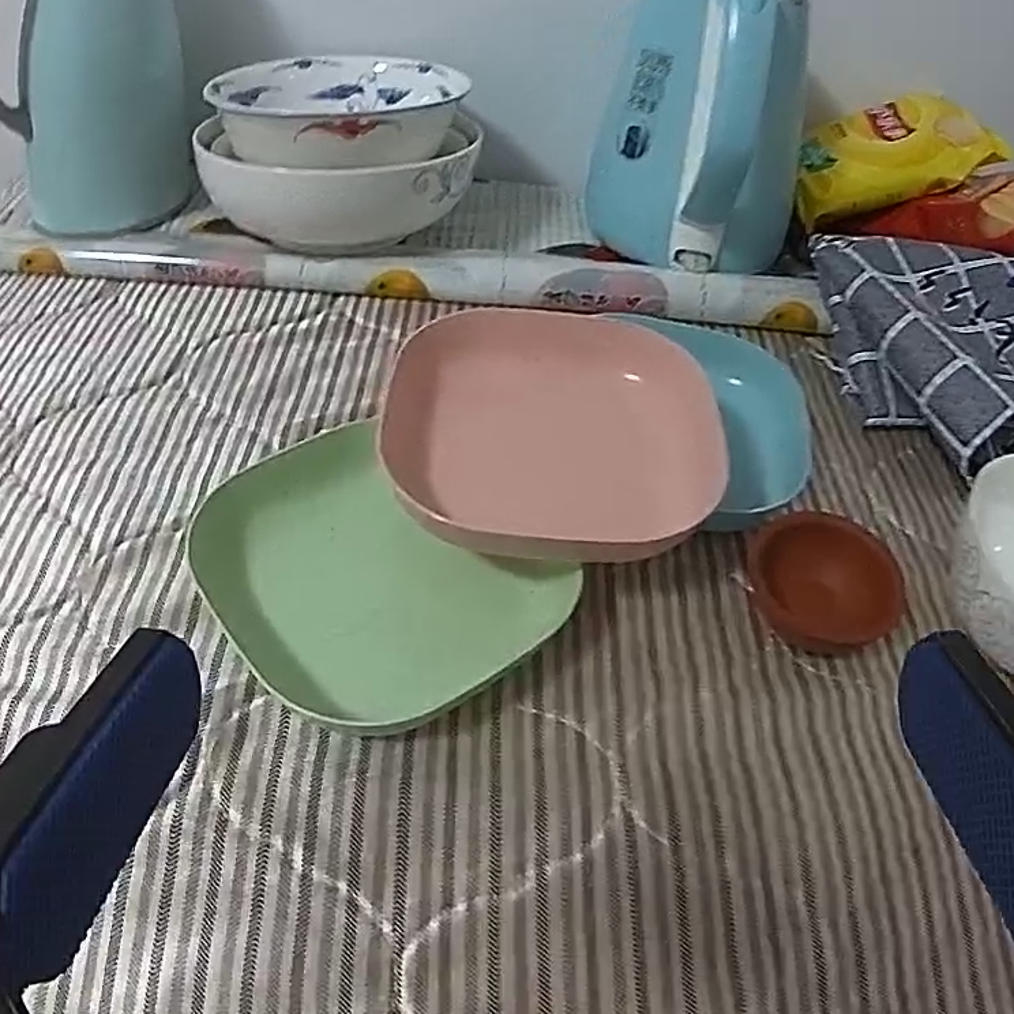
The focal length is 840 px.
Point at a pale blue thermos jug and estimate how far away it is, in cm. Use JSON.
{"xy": [100, 112], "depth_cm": 47.7}
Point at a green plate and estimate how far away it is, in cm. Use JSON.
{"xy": [372, 622], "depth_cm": 32.3}
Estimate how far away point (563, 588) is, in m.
0.325
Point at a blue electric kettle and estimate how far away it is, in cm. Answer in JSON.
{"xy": [713, 117], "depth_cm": 44.0}
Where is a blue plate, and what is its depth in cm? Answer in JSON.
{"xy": [758, 394], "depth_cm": 45.4}
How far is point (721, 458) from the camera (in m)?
0.337
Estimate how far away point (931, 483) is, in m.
0.434
